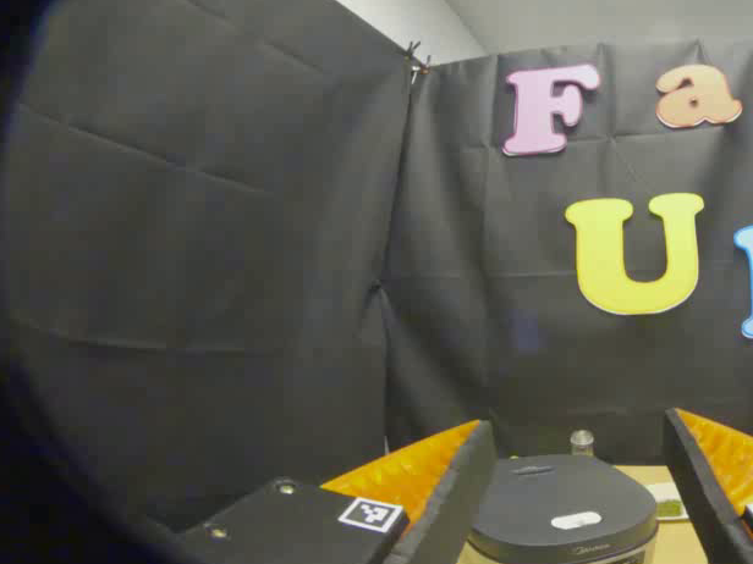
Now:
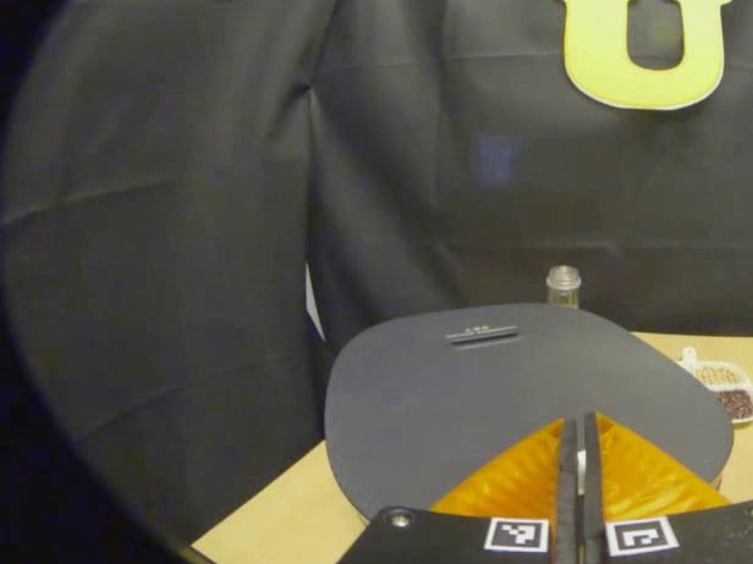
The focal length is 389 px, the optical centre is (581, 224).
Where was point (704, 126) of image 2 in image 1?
[689, 312]
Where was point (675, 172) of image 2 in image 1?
[667, 354]
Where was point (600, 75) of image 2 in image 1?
[605, 290]
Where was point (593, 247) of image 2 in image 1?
[607, 411]
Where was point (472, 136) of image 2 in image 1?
[512, 333]
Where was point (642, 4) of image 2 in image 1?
[633, 222]
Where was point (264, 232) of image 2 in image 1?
[348, 394]
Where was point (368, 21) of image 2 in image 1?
[421, 232]
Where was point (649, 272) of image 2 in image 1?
[654, 428]
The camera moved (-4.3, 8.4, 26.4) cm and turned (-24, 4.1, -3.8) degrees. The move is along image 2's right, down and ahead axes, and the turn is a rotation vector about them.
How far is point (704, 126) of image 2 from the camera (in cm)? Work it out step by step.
In image 1: (689, 312)
Lens distortion: too large to triangulate
Estimated depth ≈ 68.0 cm
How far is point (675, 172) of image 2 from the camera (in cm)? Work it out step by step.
In image 1: (667, 354)
Lens distortion: too large to triangulate
Estimated depth ≈ 69.5 cm
